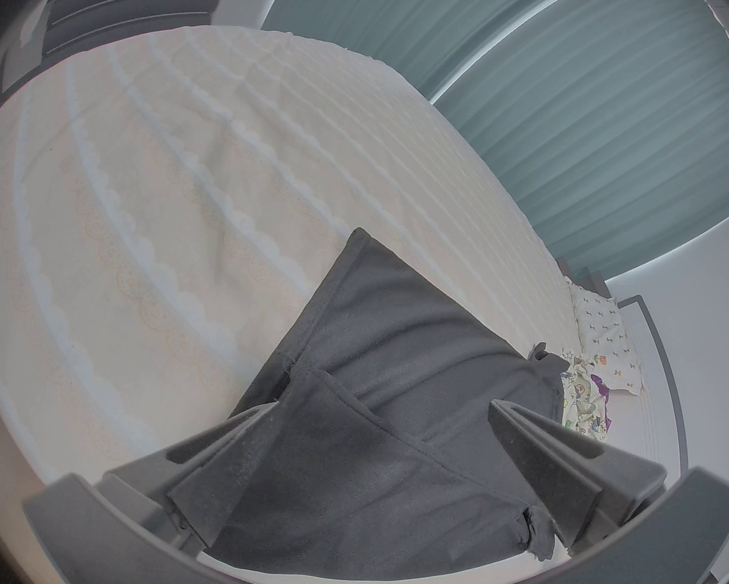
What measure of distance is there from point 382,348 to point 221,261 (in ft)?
0.472

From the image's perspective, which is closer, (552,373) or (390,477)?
(390,477)

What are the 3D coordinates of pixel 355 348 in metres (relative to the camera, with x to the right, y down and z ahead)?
(-0.008, 0.045, 0.175)

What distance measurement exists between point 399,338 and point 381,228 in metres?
0.132

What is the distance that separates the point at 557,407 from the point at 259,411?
576 millimetres

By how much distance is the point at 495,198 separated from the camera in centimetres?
70.5

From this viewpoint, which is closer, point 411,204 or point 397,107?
point 411,204

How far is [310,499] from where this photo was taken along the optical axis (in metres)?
0.109

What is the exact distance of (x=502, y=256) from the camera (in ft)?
1.570

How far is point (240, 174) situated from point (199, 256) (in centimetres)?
9.3

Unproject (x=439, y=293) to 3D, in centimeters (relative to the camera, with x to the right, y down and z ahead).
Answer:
(8.8, 0.1, 25.8)

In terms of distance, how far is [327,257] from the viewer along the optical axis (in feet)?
0.660

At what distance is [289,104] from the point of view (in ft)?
0.867

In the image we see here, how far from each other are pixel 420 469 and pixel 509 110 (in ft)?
5.322

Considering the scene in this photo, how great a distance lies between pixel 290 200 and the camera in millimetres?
202

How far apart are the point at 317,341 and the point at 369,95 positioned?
1.949 feet

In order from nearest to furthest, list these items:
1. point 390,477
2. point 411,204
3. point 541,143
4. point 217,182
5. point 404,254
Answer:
1. point 390,477
2. point 217,182
3. point 404,254
4. point 411,204
5. point 541,143

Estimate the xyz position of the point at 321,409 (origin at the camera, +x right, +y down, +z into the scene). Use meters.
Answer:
(-0.030, 0.079, 0.141)

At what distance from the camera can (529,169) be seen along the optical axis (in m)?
1.077

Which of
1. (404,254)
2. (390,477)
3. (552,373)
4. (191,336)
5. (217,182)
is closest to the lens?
(191,336)

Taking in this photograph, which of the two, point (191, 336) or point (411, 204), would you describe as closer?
point (191, 336)

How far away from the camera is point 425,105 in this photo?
760mm

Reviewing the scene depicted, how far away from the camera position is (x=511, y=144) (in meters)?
1.042
